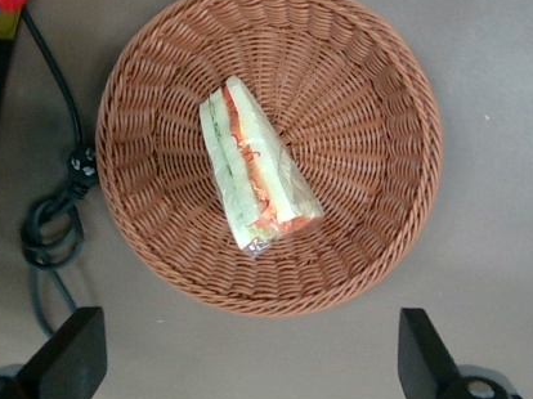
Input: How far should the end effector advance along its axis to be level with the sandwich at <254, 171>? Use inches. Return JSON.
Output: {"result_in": 8.5}
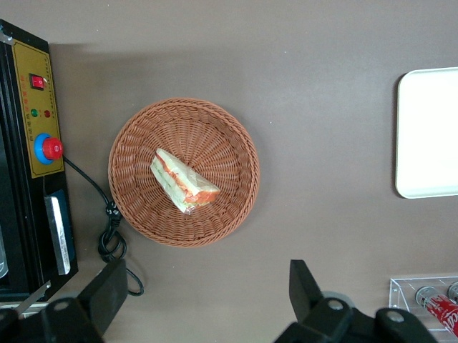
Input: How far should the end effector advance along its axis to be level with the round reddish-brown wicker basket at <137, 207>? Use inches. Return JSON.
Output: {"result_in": 15.6}
